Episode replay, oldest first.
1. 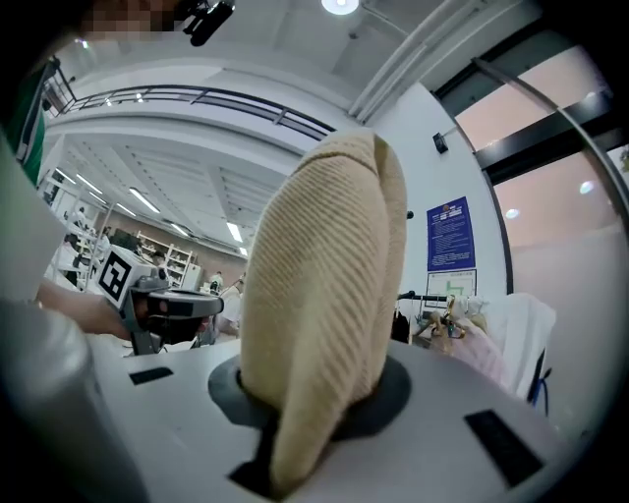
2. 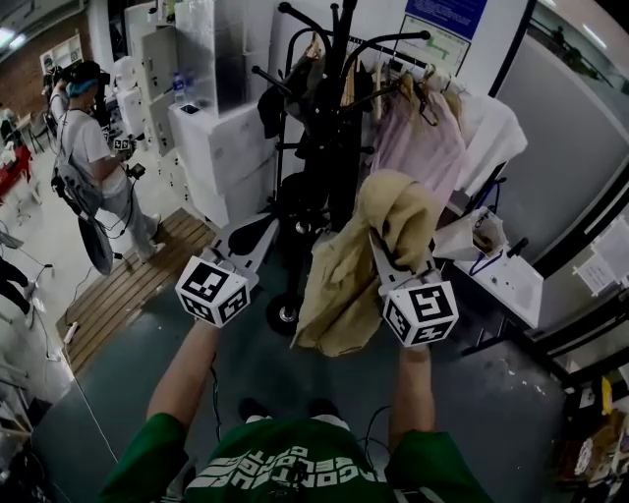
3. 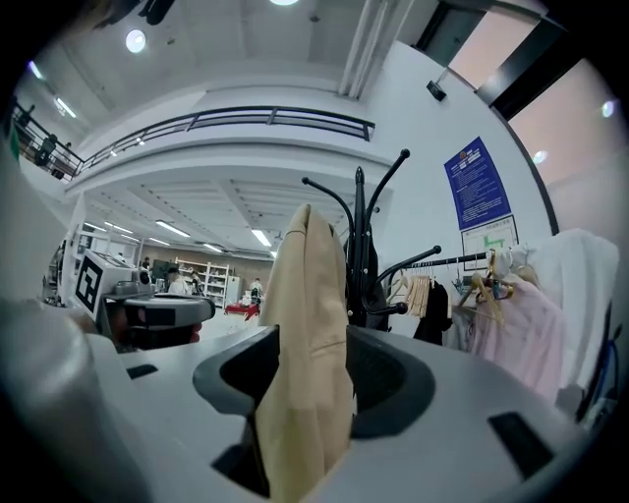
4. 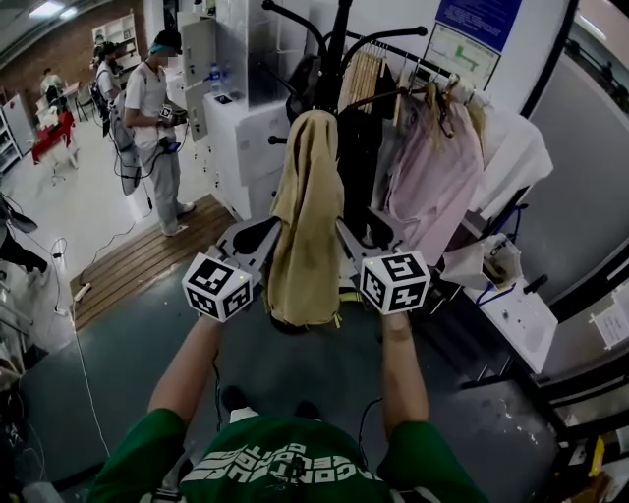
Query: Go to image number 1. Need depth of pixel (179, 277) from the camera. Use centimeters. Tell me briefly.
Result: Around 385.2 cm.
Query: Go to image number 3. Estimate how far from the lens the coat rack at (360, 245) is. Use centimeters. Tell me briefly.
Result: I'd estimate 35.8 cm.
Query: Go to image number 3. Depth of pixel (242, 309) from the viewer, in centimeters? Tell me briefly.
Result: Pixel (242, 309) sits about 362.1 cm away.
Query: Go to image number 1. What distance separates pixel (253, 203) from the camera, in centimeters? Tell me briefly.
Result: It's about 233.6 cm away.
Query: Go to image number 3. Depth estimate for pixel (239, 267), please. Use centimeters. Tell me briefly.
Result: Approximately 495.9 cm.
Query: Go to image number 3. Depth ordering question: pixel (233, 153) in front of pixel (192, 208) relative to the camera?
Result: yes
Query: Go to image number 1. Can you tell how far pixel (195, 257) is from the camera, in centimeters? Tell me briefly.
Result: Its depth is about 410.6 cm.
